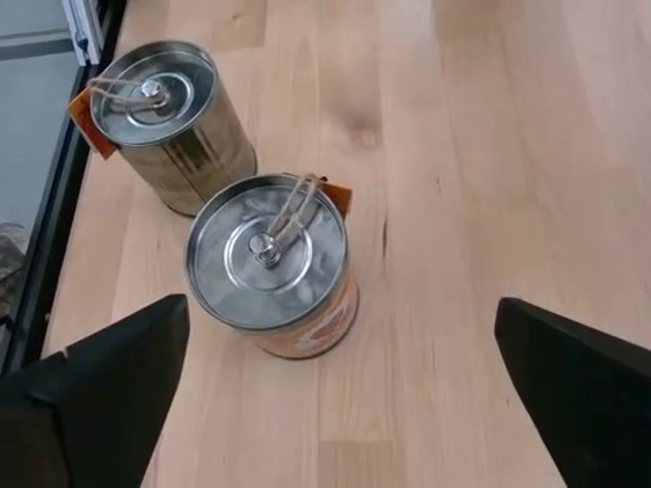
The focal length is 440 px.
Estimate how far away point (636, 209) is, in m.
0.268
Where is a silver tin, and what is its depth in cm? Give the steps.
Location: (176, 134)
Edges: (125, 158), (224, 90)
Span in the image = √((224 − 125)² + (158 − 90)²) = 120 px
Actual span ≈ 6.7 cm
Distance = focal length × actual span / span in the image = 440 × 6.7 / 120 = 24.6 cm
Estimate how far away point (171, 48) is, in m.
0.256
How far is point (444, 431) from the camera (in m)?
0.237
